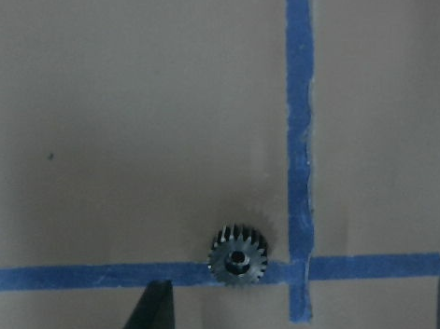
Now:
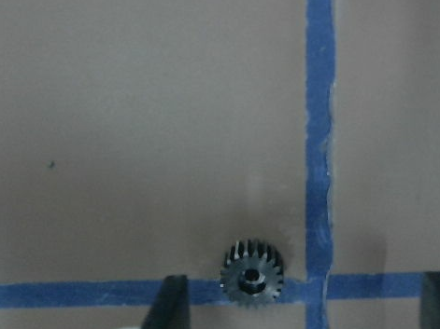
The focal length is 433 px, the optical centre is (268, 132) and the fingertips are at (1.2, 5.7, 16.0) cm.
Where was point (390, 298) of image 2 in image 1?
[368, 278]
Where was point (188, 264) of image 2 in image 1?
[179, 248]
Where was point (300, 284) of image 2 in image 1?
[284, 266]
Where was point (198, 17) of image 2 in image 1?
[185, 18]
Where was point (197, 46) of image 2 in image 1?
[185, 45]
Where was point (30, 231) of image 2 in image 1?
[31, 218]
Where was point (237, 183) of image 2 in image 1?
[224, 172]
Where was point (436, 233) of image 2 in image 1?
[410, 217]
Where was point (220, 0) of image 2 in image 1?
[205, 3]
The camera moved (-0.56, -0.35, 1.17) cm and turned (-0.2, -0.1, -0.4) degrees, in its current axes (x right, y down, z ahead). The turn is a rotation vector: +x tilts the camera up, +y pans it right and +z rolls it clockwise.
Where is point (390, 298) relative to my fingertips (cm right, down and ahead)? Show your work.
In image 1: (368, 278)
Lens distortion: small
Without the rotation = (368, 278) rotated by (0.2, 0.1, 0.4) degrees = (368, 277)
Shift in x = 368 − 390 = -22 px
Pixels from centre = 368 − 268 = 100 px
Depth = (focal length × move right − pixels from centre × move ahead) / shift = (433 × (-0.56) − 100 × 1.17) / (-22) = (-242.48 − 117) / (-22) = -359.48 / (-22) = 16.3 cm
Right of the camera = (x − centre x) × depth / focal length = (390 − 268) × 16.3 / 433 = 4.6 cm
Down from the camera = (y − centre y) × depth / focal length = (298 − 132) × 16.3 / 433 = 6.2 cm
Offset = (right, down, depth) − fingertips = (4.6, 6.2, 16.3) − (1.2, 5.7, 16.0) = (3.4, 0.5, 0.3) cm
Is that point where the fingertips would close? maybe
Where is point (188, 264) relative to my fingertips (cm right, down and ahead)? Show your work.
In image 1: (179, 248)
Lens distortion: small
Without the rotation = (179, 248) rotated by (0.2, 0.1, 0.4) degrees = (179, 246)
Shift in y = 246 − 264 = -18 px
Pixels from centre = 246 − 132 = 114 px
Depth = (focal length × move down − pixels from centre × move ahead) / shift = (433 × (-0.35) − 114 × 1.17) / (-18) = (-151.55 − 133.38) / (-18) = -284.93 / (-18) = 15.8 cm
Right of the camera = (x − centre x) × depth / focal length = (188 − 268) × 15.8 / 433 = -2.9 cm
Down from the camera = (y − centre y) × depth / focal length = (264 − 132) × 15.8 / 433 = 4.8 cm
Offset = (right, down, depth) − fingertips = (-2.9, 4.8, 15.8) − (1.2, 5.7, 16.0) = (-4.1, -0.9, -0.2) cm
Is that point where the fingertips would close? maybe
